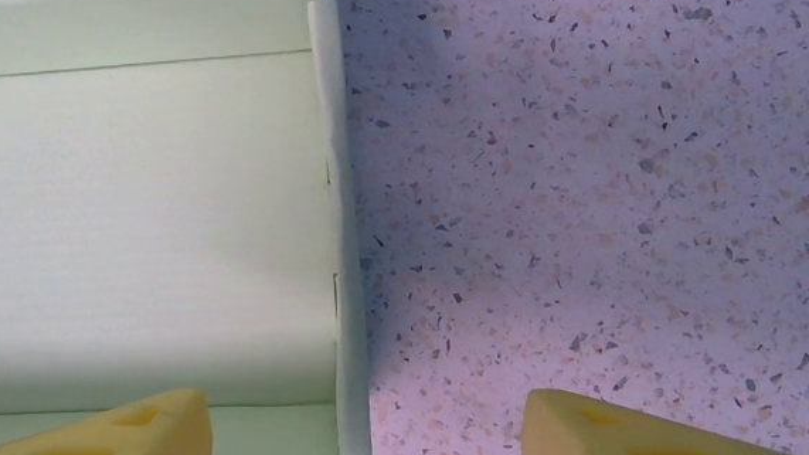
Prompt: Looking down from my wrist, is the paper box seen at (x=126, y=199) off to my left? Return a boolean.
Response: true

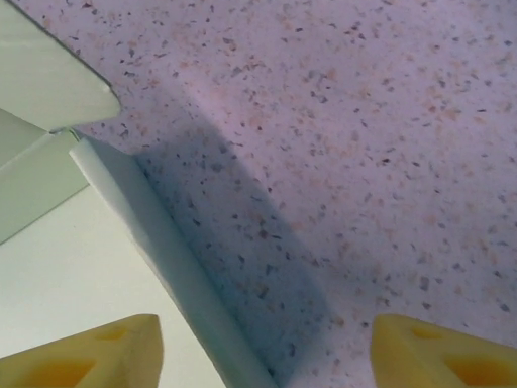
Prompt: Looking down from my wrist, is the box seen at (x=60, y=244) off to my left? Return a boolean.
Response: true

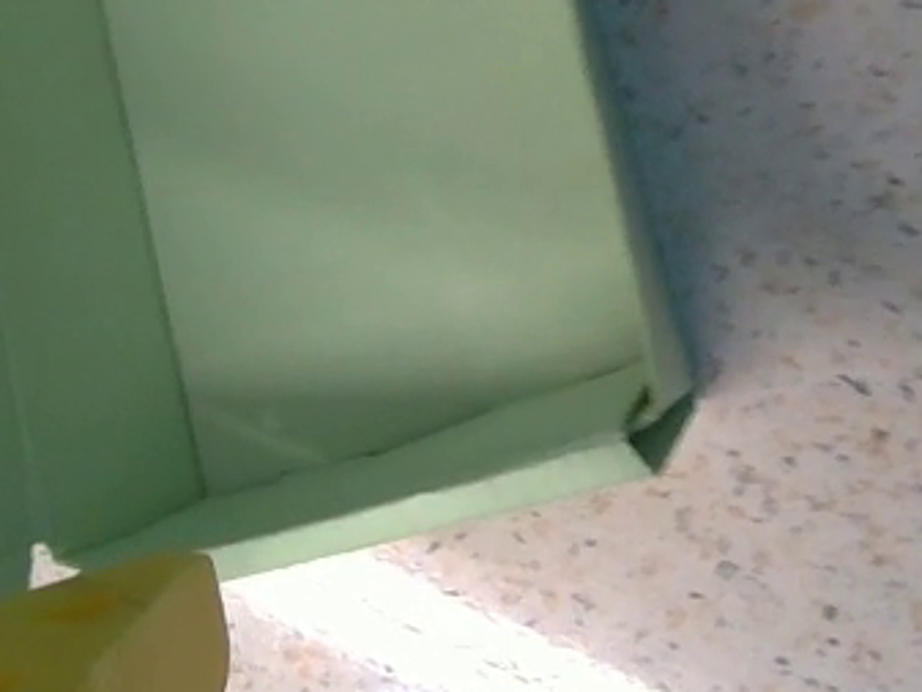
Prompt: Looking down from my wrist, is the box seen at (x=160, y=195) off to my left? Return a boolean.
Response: true

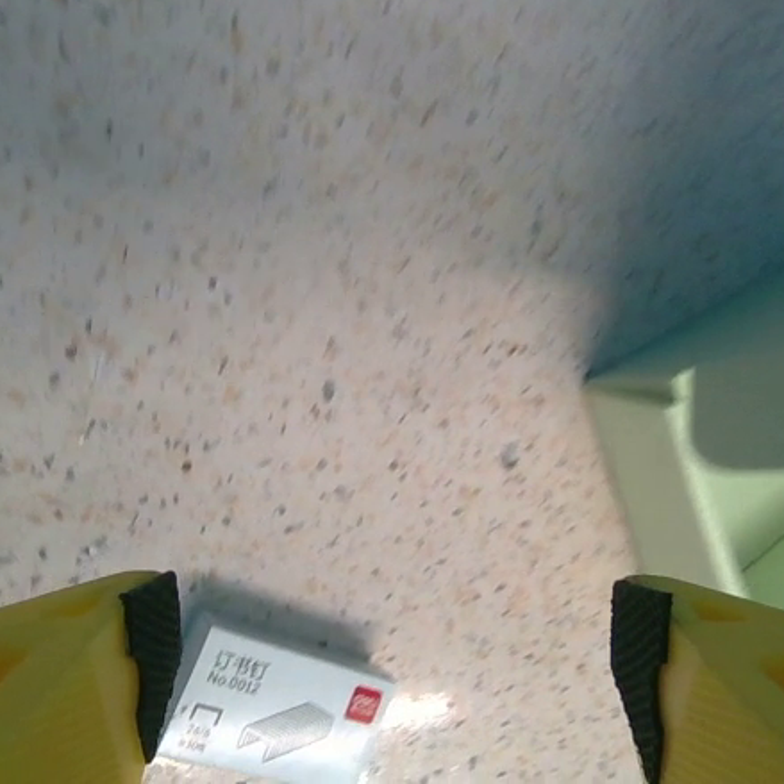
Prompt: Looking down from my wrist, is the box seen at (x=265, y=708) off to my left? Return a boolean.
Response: true

